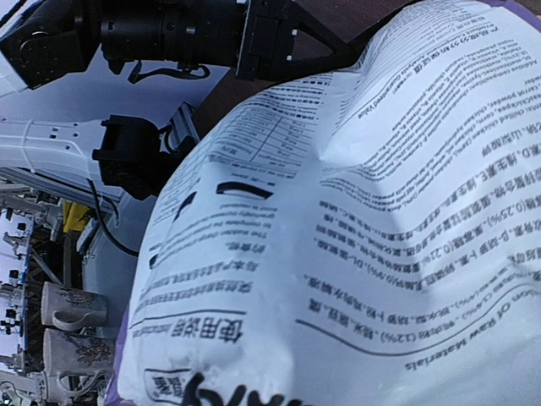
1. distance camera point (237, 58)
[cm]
19.0
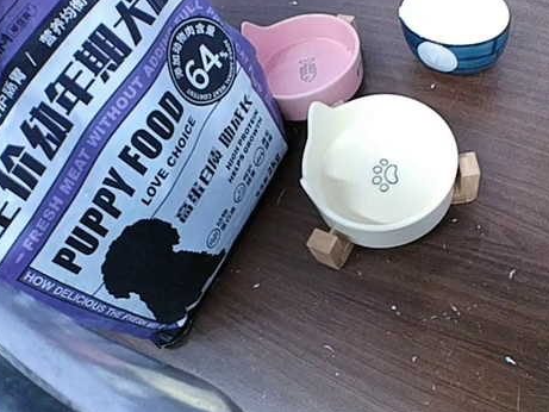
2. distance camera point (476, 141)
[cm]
34.1
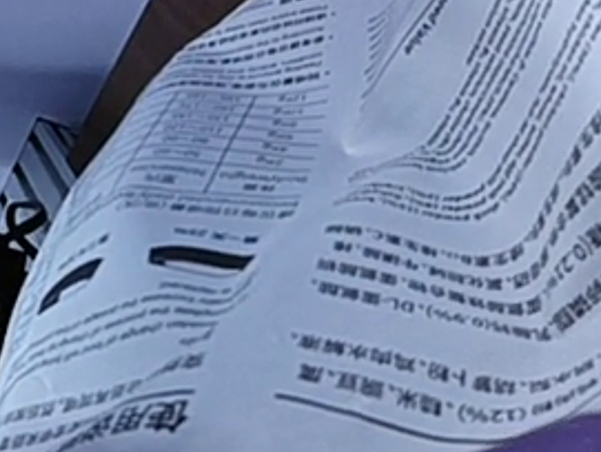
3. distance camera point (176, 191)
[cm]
15.3
